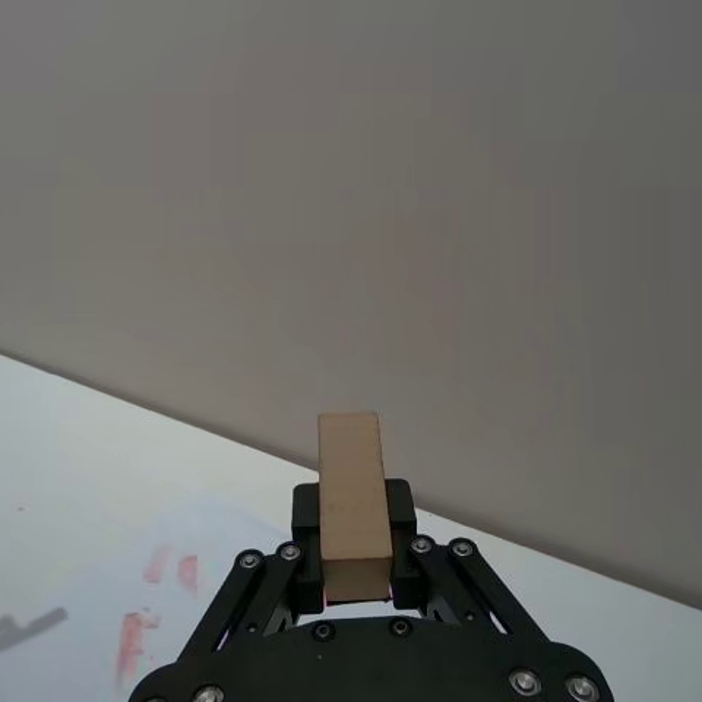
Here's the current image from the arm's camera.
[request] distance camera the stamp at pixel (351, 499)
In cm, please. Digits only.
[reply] 15.9
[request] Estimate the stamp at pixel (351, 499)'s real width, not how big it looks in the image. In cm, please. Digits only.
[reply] 1.8
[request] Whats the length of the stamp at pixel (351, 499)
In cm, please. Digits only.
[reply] 5.2
